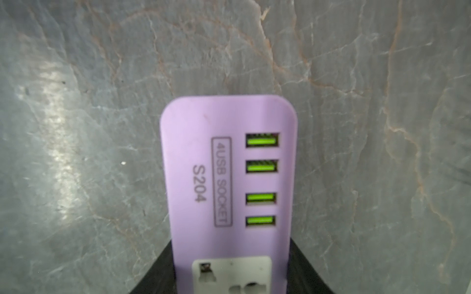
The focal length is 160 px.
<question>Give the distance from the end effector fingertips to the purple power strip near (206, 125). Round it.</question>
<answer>About 7cm.</answer>
